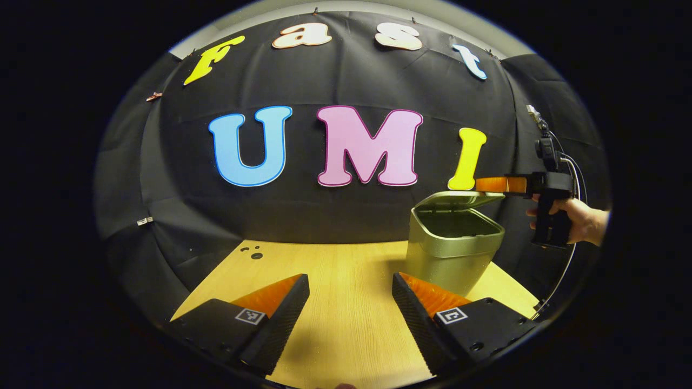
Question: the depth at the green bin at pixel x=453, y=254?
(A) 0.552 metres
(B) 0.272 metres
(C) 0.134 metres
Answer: B

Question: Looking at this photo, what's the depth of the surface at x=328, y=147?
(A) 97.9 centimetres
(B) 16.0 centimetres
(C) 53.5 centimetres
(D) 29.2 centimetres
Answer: C

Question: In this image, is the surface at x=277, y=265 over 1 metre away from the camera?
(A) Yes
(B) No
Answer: B

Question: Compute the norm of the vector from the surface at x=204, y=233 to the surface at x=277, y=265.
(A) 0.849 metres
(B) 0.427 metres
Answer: B

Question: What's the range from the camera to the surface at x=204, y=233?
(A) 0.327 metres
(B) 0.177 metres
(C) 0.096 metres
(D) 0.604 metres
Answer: D

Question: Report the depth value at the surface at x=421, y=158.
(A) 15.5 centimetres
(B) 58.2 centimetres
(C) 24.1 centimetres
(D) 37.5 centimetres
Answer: B

